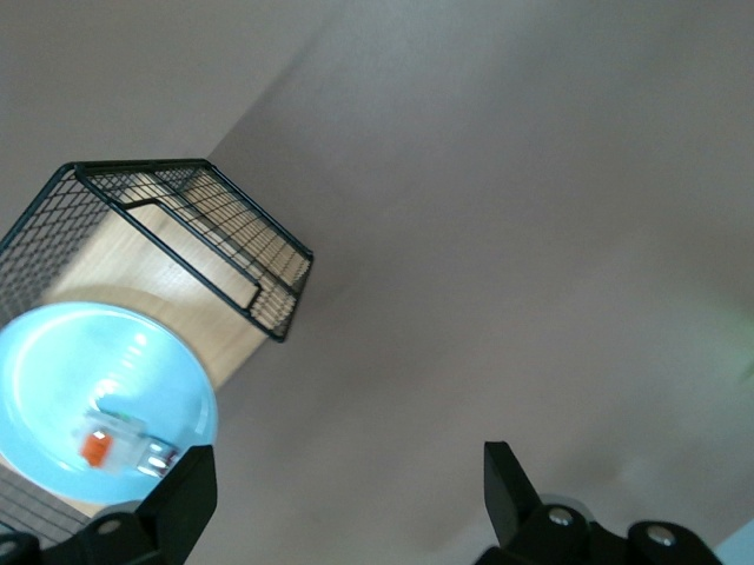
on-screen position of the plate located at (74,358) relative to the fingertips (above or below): above
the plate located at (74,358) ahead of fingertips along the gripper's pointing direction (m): 0.201
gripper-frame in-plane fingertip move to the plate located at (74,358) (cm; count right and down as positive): (-23.3, 2.3)
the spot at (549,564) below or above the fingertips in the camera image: below
